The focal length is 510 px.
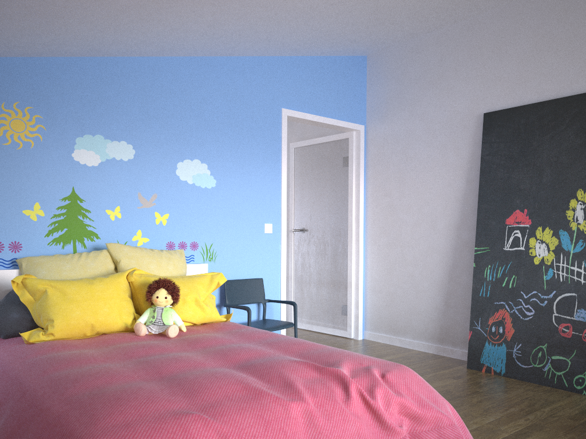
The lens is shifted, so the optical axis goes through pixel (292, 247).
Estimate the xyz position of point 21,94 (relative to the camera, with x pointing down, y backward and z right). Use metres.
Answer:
(-0.94, -3.10, -1.66)

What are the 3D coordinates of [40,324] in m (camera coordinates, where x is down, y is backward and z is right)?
(0.41, -2.69, -1.34)

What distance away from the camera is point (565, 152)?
11.6ft

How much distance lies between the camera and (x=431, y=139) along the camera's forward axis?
14.6 ft

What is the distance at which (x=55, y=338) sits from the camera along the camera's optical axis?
8.56 ft

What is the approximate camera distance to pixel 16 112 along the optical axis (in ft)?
10.1

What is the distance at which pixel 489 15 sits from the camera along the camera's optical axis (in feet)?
13.2

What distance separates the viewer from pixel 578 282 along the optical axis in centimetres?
338

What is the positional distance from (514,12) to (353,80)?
153 centimetres

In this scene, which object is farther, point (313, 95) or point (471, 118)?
point (313, 95)

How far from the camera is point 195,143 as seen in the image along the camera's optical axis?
3.85m

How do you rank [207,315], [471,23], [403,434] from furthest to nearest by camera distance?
[471,23]
[207,315]
[403,434]

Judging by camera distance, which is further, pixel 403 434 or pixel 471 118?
pixel 471 118

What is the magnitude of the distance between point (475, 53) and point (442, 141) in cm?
74

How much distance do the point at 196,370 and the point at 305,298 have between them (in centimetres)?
352

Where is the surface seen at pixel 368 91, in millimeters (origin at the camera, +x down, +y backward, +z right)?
(-1550, -5022, 751)

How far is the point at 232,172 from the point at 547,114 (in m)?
2.38

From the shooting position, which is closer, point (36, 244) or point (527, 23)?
point (36, 244)

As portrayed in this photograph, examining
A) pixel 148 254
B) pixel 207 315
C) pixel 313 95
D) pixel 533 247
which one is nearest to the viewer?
pixel 207 315

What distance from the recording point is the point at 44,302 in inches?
105

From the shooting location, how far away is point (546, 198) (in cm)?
359

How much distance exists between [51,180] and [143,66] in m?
1.05

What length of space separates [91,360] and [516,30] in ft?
12.3
